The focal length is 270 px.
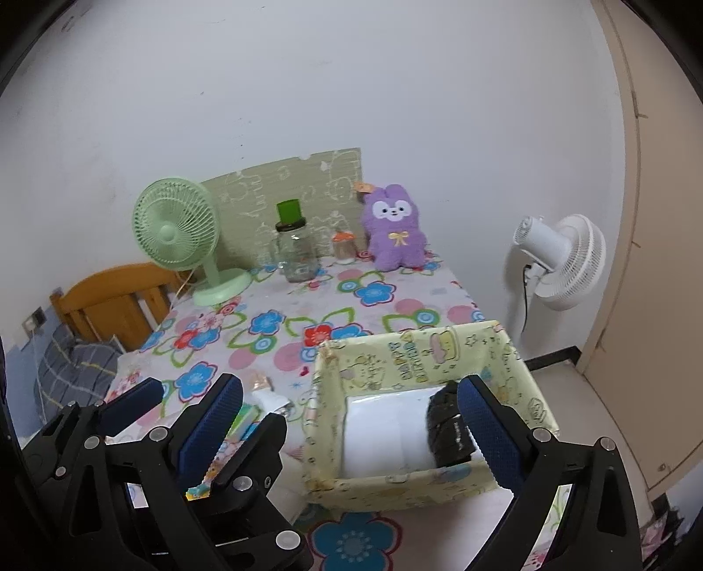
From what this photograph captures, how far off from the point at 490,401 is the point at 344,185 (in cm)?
66.3

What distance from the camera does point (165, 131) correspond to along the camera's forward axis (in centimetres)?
51.9

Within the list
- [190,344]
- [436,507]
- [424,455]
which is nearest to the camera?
[436,507]

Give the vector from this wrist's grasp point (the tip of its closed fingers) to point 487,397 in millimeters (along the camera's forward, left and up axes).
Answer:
(-42, -51, 0)

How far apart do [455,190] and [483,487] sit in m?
0.699

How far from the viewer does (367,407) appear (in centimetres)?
30.2

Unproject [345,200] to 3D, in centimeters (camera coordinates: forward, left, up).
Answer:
(67.5, 1.1, 26.1)

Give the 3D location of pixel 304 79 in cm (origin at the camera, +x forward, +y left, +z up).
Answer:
(49.8, 11.0, 54.8)

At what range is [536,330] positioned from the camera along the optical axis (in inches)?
37.82

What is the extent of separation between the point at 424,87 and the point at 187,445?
0.781m

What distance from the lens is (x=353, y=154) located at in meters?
0.613

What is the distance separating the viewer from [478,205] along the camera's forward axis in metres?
0.683

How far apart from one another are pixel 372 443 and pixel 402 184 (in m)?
0.615

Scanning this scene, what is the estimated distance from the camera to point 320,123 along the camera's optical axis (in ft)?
1.855

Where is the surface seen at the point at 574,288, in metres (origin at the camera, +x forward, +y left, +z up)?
(0.500, -0.556, 0.030)

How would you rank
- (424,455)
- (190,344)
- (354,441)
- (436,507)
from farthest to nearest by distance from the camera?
(190,344) → (354,441) → (424,455) → (436,507)

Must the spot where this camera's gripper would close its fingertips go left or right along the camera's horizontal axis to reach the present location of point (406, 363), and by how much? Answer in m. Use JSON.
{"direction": "right", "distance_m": 0.060}

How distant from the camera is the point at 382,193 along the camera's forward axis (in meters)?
0.635

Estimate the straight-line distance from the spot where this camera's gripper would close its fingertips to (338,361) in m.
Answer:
0.157

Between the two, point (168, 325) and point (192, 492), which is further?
point (168, 325)

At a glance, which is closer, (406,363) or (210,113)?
(406,363)

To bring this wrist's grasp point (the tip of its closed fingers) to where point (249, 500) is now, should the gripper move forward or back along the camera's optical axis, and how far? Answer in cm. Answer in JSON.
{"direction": "back", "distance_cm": 6.8}

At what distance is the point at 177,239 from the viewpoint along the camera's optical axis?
467 mm

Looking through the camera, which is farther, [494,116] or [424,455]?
[494,116]

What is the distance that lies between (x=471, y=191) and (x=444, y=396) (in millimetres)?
623

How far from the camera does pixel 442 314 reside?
0.452m

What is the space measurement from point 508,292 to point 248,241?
33.96 inches
